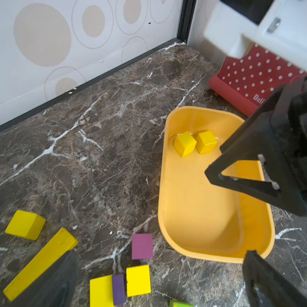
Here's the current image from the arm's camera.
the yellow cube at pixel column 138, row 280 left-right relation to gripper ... Left.
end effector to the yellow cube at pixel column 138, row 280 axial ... 77 millimetres.
